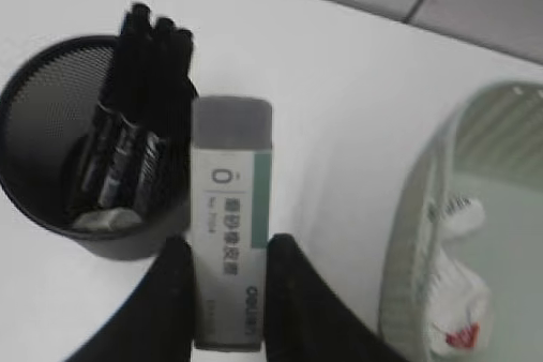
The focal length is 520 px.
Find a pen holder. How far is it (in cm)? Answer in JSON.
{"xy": [47, 102], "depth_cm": 24.1}
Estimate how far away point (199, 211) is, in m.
0.105
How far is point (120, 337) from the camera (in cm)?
7.8
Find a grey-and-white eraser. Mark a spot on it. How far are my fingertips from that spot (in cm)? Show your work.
Where the fingertips would meet: pixel (231, 279), depth ~ 12.1 cm
Grey-and-white eraser: pixel (230, 126), depth ~ 10.3 cm
Forward = object depth - fingertip depth = 10.3 - 12.1 = -1.8 cm
Right of the fingertips ~ 0.0 cm
Down from the fingertips ~ -3.4 cm
Total distance = sqrt(forward**2 + right**2 + down**2) = sqrt((-1.8)**2 + 0.0**2 + (-3.4)**2) = 3.8 cm
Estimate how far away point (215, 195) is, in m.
0.104
